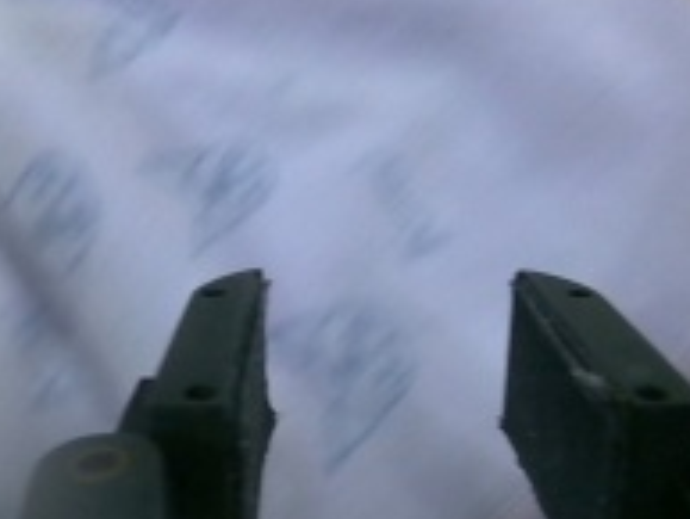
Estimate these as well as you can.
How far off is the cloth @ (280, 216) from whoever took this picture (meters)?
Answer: 0.185 metres
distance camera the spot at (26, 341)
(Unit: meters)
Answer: 0.177 metres
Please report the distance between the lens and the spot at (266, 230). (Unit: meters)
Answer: 0.183 metres
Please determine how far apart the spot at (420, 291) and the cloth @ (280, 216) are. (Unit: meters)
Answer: 0.039 metres
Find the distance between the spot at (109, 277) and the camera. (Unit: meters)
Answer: 0.175 metres
